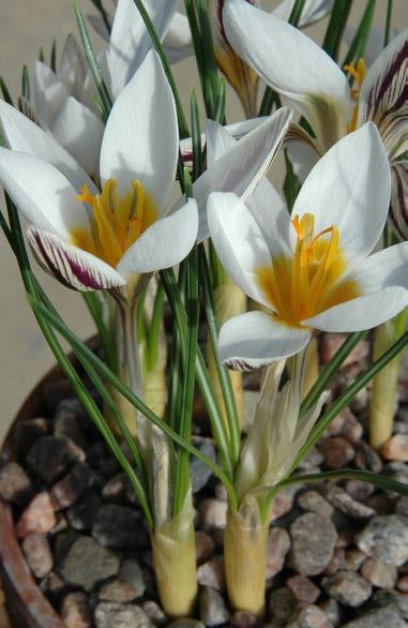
Not the length, the width: how wide is the white petal at (x=144, y=135) (inches)?
A grasp on the white petal at (x=144, y=135) requires a jaw opening of about 0.6 in.
As seen in the photo, which lies farther from the camera: the white petal at (x=144, y=135) or the gray stone at (x=312, y=543)?
From the camera's viewpoint, the farther of the white petal at (x=144, y=135) and the gray stone at (x=312, y=543) is the gray stone.
the gray stone at (x=312, y=543) how wide
(in inches)
The gray stone at (x=312, y=543) is approximately 0.4 in in width.
Give me a length estimate for the white petal at (x=144, y=135). (in inches)
A ruler laid along the white petal at (x=144, y=135) would read about 1.2 in.
Determine the physical width of the white sheath at stem base at (x=245, y=563). (in inches)
The real-world width of the white sheath at stem base at (x=245, y=563) is close to 0.4 in.
How long is the gray stone at (x=312, y=543), as best you can tell (inches)?
Taking its longest dimension, the gray stone at (x=312, y=543) measures about 0.6 in.
Judging from the image, how far is the white crocus flower at (x=69, y=107) from the gray stone at (x=312, y=543) (inches)?
From the white crocus flower at (x=69, y=107) to the gray stone at (x=312, y=543) it is 4.8 in.
